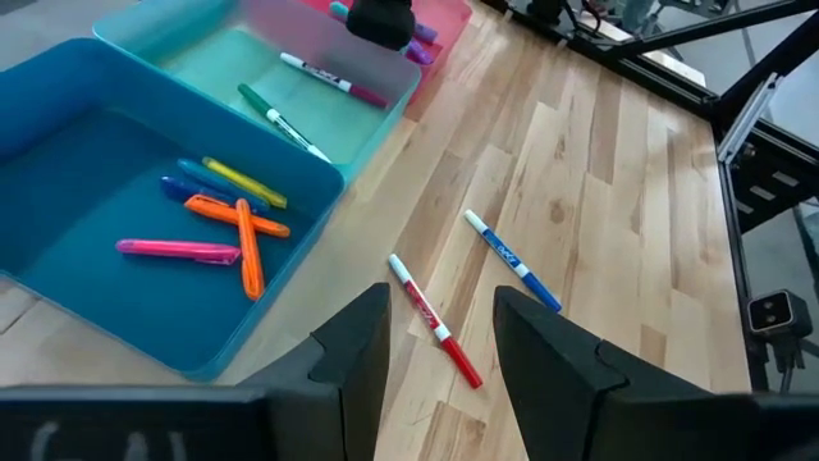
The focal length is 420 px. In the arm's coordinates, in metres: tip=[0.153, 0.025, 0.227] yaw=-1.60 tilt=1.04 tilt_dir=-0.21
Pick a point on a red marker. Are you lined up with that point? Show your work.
Red marker: at (451, 346)
Going straight down, the gripper lands at: (331, 459)
Error right in the image ≈ 0.090 m
Error up in the image ≈ 0.090 m
Image right, in the arm's axes = (cos(yaw), sin(yaw)) = (cos(-1.60), sin(-1.60)) = (-0.029, -1.000)
Image up, in the arm's axes = (-sin(yaw), cos(yaw)) = (1.000, -0.029)
Move = error right · image right + error up · image up = 0.090 · (-0.029, -1.000) + 0.090 · (1.000, -0.029) = (0.087, -0.093) m
Goal = tip + move = (0.153, 0.025) + (0.087, -0.093) = (0.240, -0.068) m
Distance to move = √(0.087² + (-0.093)²) = 0.127 m
Lined up (within 0.02 m)? 0.127 ≥ 0.02, so no
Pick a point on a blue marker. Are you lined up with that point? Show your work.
Blue marker: at (532, 283)
Going straight down, the gripper lands at: (331, 459)
Error right in the image ≈ 0.177 m
Error up in the image ≈ 0.162 m
Image right, in the arm's axes = (cos(yaw), sin(yaw)) = (cos(-1.60), sin(-1.60)) = (-0.029, -1.000)
Image up, in the arm's axes = (-sin(yaw), cos(yaw)) = (1.000, -0.029)
Move = error right · image right + error up · image up = 0.177 · (-0.029, -1.000) + 0.162 · (1.000, -0.029) = (0.157, -0.182) m
Goal = tip + move = (0.153, 0.025) + (0.157, -0.182) = (0.310, -0.157) m
Distance to move = √(0.157² + (-0.182)²) = 0.240 m
Lined up (within 0.02 m)? 0.240 ≥ 0.02, so no
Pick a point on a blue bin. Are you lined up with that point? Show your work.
Blue bin: at (100, 121)
Going straight down, the gripper lands at: (331, 459)
Error right in the image ≈ -0.245 m
Error up in the image ≈ 0.257 m
Image right, in the arm's axes = (cos(yaw), sin(yaw)) = (cos(-1.60), sin(-1.60)) = (-0.029, -1.000)
Image up, in the arm's axes = (-sin(yaw), cos(yaw)) = (1.000, -0.029)
Move = error right · image right + error up · image up = -0.245 · (-0.029, -1.000) + 0.257 · (1.000, -0.029) = (0.264, 0.238) m
Goal = tip + move = (0.153, 0.025) + (0.264, 0.238) = (0.417, 0.263) m
Distance to move = √(0.264² + 0.238²) = 0.355 m
Lined up (within 0.02 m)? 0.355 ≥ 0.02, so no
